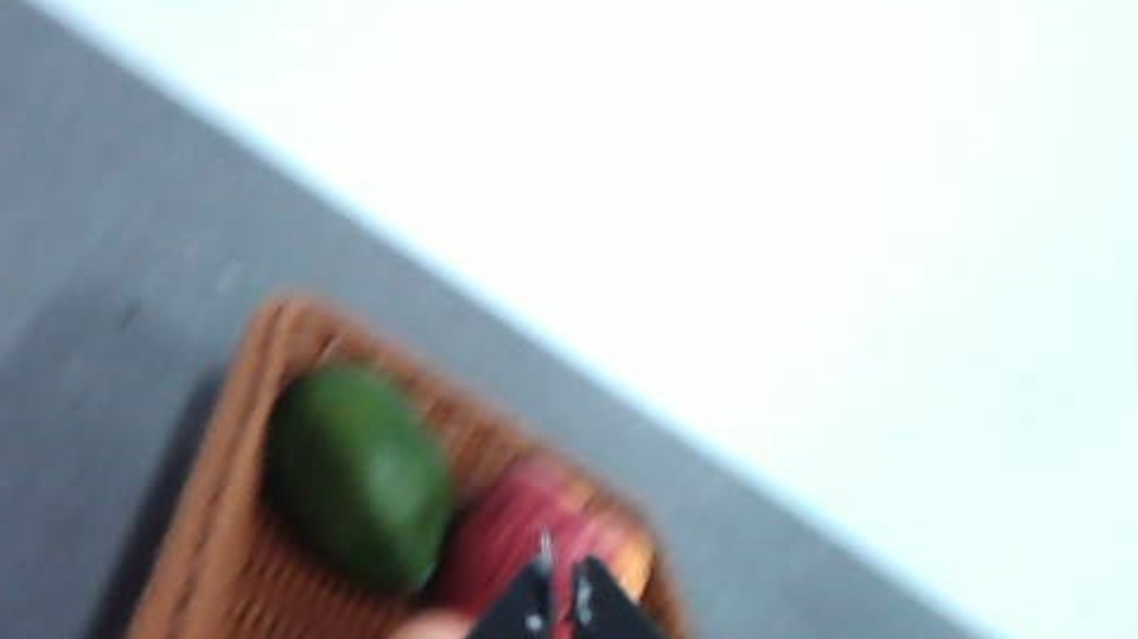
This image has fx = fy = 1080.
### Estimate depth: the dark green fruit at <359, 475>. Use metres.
0.360

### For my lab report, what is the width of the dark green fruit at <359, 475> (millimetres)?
56

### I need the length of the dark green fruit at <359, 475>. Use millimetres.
80

